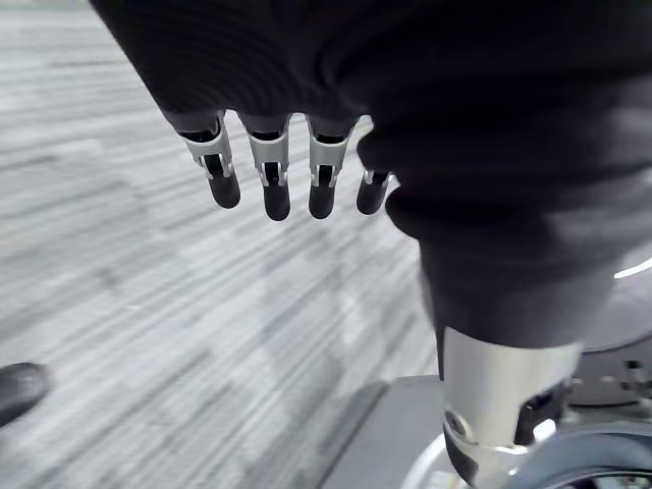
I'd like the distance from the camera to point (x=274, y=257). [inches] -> 25.0 inches
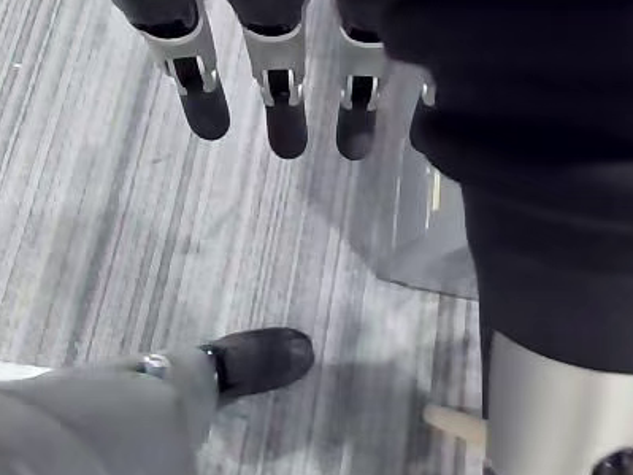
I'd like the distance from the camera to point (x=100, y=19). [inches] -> 23.8 inches
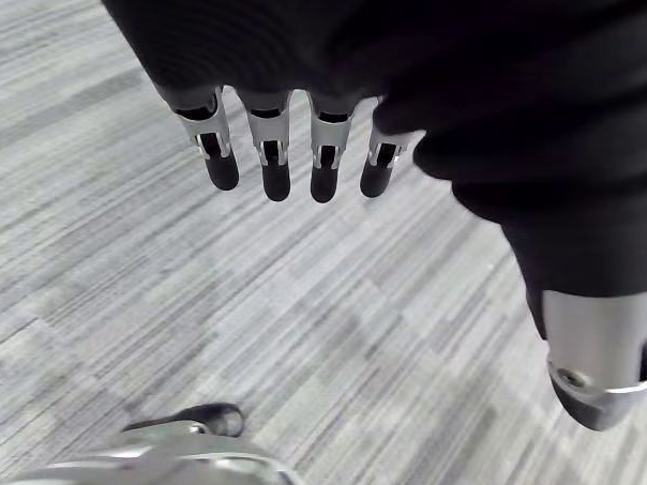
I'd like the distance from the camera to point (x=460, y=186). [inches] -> 5.1 inches
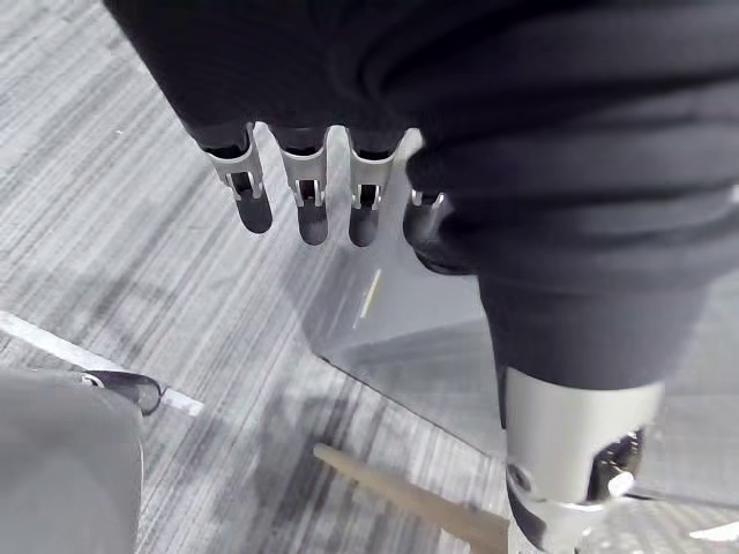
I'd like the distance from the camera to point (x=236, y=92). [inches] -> 2.8 inches
